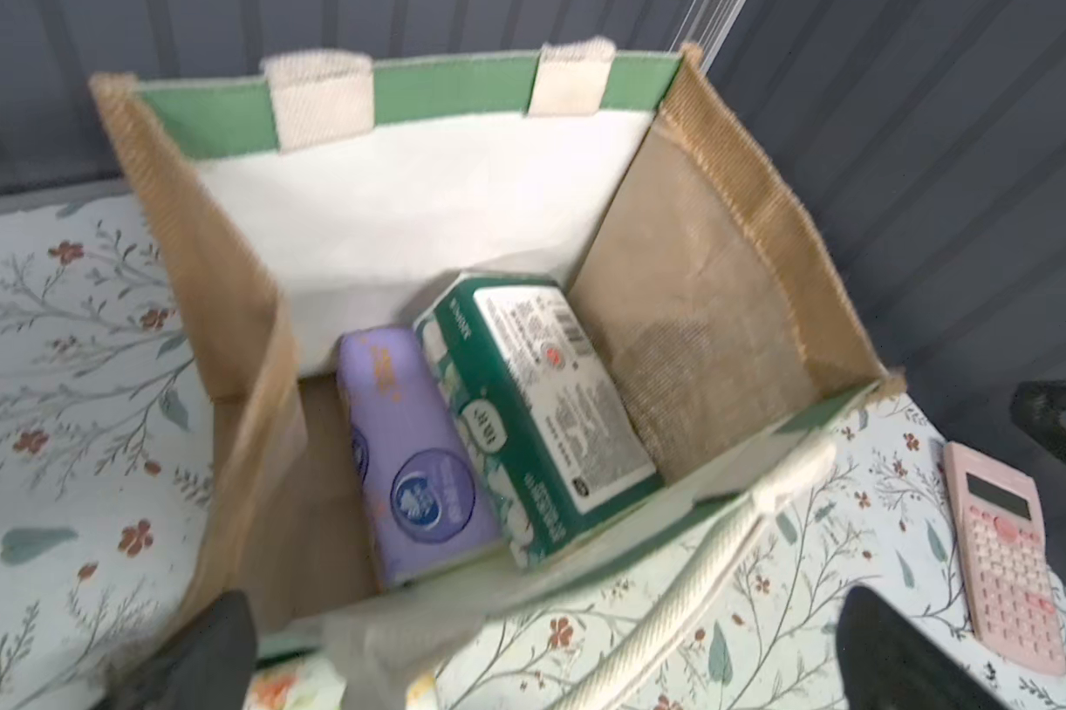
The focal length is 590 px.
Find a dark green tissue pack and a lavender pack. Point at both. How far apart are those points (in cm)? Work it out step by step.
Dark green tissue pack: pixel (550, 397), depth ≈ 30.7 cm
Lavender pack: pixel (422, 460), depth ≈ 31.0 cm
Offset across the image ≈ 7.4 cm
Depth offset = 31.0 − 30.7 = 0.3 cm
Distance = √(offset across the image² + depth offset²) = √(7.4² + 0.3²) = 7.4 cm
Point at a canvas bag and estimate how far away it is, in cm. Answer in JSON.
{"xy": [704, 272], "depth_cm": 29.2}
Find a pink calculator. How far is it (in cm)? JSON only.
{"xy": [1007, 551], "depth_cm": 47.0}
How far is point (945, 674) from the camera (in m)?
0.073
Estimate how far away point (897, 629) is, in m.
0.081
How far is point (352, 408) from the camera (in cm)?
32.3
